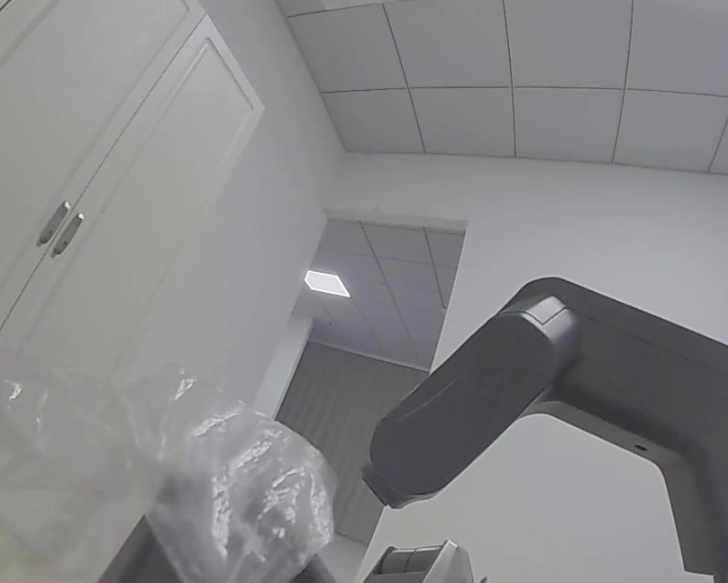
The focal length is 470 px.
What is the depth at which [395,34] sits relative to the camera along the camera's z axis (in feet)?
7.58

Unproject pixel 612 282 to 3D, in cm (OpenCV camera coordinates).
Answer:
(131.5, -2.4, 245.9)

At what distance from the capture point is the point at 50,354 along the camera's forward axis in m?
0.87

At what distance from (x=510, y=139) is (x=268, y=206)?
152.5 centimetres

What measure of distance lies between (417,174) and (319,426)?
478.5cm

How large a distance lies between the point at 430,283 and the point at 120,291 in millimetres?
4058

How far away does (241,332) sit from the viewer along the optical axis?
249.2 centimetres

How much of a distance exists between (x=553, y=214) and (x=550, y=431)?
3.878ft

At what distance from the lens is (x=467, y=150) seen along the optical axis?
3.01 m

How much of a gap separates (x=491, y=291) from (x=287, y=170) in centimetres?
132.8

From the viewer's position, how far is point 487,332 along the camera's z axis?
0.19 m

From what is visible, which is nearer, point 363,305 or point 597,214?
point 597,214

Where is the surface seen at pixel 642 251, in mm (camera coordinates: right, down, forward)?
(1513, -175, 2465)

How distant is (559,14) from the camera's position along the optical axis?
77.19 inches

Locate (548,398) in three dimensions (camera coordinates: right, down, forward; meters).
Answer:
(0.084, 0.048, 0.215)

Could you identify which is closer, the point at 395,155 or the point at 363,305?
the point at 395,155

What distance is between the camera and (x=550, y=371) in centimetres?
18.6

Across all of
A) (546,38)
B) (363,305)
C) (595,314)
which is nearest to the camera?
(595,314)

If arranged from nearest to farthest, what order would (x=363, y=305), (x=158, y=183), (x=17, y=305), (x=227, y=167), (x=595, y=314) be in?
(x=595, y=314) < (x=17, y=305) < (x=158, y=183) < (x=227, y=167) < (x=363, y=305)

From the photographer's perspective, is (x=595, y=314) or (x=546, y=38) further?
(x=546, y=38)

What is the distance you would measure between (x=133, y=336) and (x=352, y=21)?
2044 mm

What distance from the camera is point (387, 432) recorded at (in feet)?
0.59

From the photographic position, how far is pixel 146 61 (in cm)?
95.0
